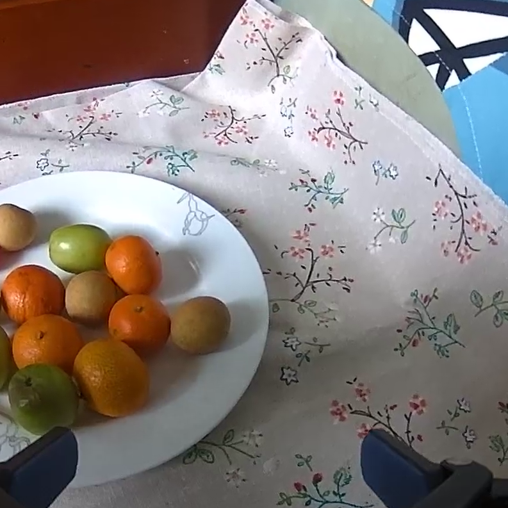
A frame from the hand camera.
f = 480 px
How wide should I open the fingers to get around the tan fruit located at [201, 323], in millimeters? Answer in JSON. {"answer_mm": 28}
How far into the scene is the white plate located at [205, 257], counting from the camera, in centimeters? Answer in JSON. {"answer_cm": 27.3}
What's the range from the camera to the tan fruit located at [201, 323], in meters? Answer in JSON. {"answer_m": 0.220}
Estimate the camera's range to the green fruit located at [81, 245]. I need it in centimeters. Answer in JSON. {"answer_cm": 24.4}
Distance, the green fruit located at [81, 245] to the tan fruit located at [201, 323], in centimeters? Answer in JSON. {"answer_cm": 8.1}
